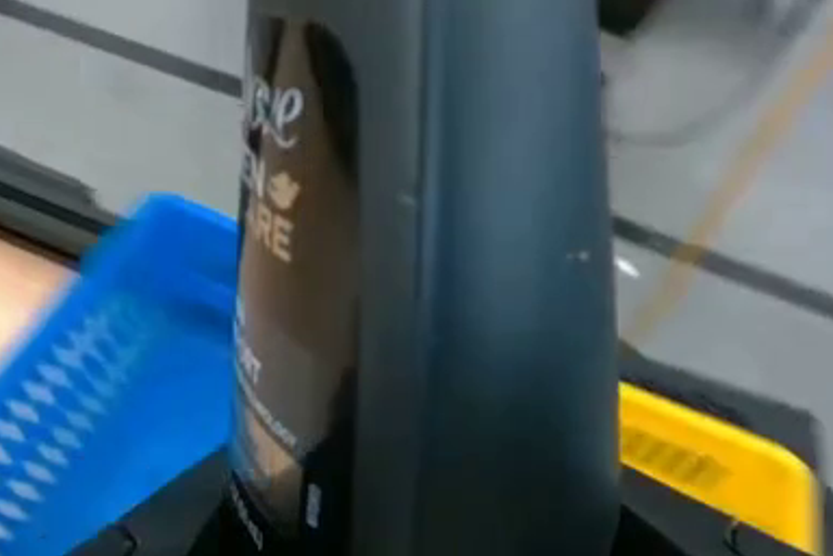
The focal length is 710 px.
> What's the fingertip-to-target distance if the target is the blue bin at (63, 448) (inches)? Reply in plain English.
6.2 in from the fingertips.
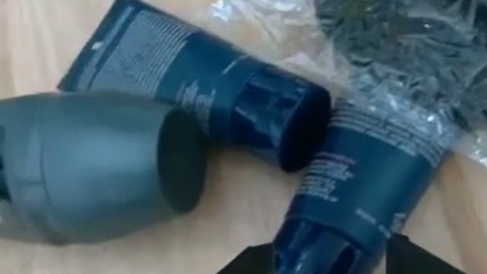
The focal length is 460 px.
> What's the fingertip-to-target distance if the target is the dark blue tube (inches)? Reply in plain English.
0.8 in from the fingertips.
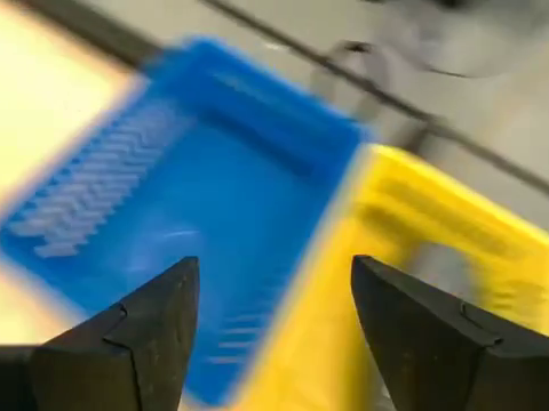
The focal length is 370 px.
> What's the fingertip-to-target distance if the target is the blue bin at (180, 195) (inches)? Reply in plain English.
4.9 in from the fingertips.
